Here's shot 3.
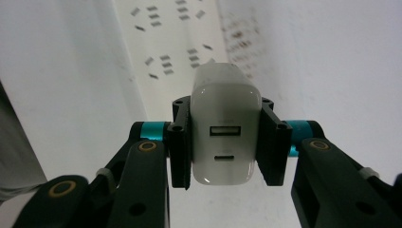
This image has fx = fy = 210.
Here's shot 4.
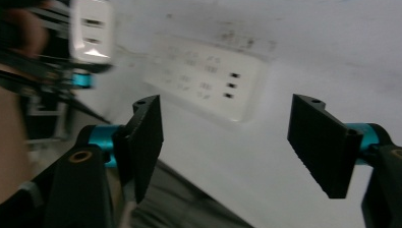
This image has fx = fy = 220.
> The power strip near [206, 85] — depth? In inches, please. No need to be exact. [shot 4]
12
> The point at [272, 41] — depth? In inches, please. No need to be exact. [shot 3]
9
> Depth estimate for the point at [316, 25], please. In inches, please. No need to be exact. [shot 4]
10
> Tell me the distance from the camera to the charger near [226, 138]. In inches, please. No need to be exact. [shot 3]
4
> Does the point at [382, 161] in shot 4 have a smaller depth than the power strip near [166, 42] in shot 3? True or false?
true
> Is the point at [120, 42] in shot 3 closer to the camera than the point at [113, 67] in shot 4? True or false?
true
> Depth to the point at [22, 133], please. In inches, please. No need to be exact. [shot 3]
8
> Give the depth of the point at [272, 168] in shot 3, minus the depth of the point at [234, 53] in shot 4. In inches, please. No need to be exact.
-8
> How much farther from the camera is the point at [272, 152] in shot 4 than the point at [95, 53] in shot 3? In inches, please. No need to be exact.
3
